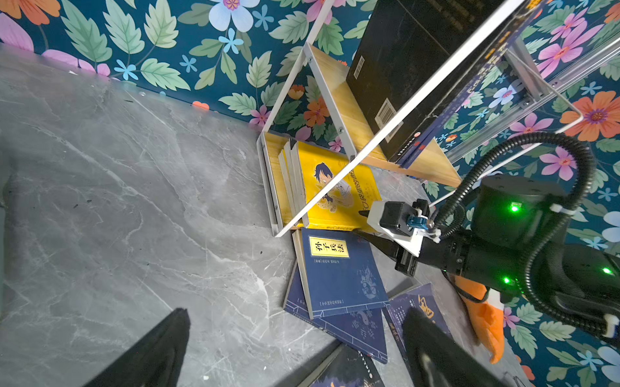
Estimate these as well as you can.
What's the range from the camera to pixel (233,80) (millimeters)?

427 millimeters

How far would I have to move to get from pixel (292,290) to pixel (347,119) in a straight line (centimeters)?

23.6 centimeters

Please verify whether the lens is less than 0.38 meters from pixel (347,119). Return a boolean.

true

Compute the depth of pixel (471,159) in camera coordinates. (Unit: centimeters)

82.4 centimeters

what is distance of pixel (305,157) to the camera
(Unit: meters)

0.384 meters

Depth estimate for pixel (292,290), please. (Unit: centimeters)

32.3 centimeters

